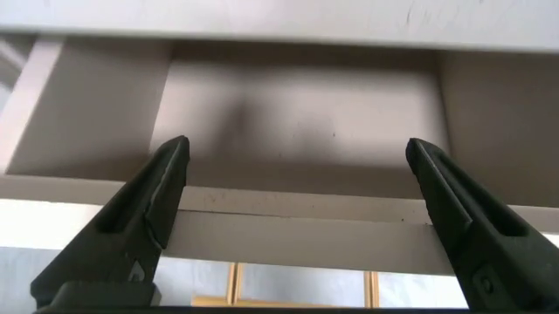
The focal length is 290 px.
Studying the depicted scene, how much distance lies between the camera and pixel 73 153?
20.4 cm

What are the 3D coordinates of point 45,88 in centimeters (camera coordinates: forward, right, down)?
(17.4, -14.4, -4.2)

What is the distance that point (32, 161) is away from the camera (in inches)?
6.69

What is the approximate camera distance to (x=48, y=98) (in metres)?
0.177

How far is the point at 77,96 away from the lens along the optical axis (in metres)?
0.203

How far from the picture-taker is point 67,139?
7.77 inches

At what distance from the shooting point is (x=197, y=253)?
0.460 feet

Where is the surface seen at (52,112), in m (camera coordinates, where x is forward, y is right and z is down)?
(0.181, -0.145, -0.028)

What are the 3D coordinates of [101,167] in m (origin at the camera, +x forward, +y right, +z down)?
(0.236, -0.148, 0.009)

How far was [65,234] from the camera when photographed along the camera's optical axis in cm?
14.7

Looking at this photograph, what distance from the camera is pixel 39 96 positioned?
17.1cm

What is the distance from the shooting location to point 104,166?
0.240 metres
